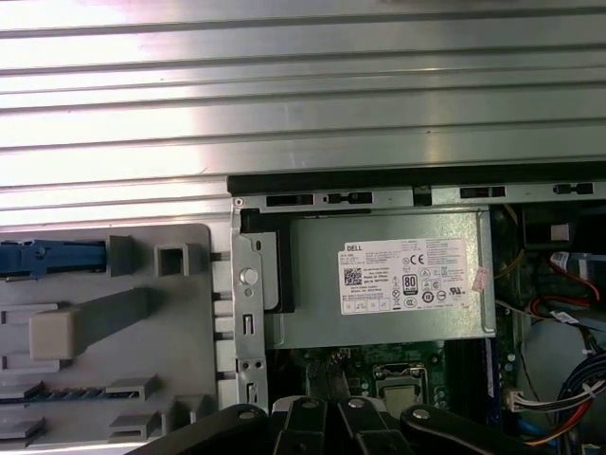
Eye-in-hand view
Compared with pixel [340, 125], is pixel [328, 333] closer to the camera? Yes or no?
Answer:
Yes
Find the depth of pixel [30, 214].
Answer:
Roughly 37.4 centimetres
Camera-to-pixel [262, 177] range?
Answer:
Roughly 20.9 centimetres
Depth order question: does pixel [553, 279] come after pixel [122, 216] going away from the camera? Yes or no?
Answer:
No
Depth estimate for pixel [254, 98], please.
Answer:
Roughly 38.2 centimetres
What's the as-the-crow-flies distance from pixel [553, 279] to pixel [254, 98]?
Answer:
Roughly 32.4 centimetres
